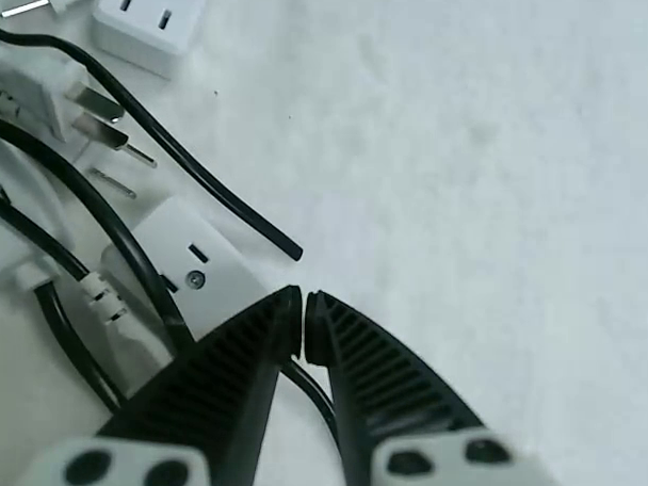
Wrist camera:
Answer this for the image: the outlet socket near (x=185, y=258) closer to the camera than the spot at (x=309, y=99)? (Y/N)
Y
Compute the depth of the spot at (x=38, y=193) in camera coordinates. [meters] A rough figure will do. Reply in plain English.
From the viewpoint of this photo, the spot at (x=38, y=193) is 0.14 meters away.
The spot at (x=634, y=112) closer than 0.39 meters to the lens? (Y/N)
Y
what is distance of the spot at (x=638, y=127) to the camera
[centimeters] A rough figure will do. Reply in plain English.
Looking through the camera, the spot at (x=638, y=127) is about 19 centimeters away.
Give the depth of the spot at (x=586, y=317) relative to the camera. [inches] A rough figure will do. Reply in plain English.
The distance between the lens and the spot at (x=586, y=317) is 7 inches.
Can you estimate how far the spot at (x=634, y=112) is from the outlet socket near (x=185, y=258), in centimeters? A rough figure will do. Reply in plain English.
Between the outlet socket near (x=185, y=258) and the spot at (x=634, y=112), the distance is 18 centimeters.
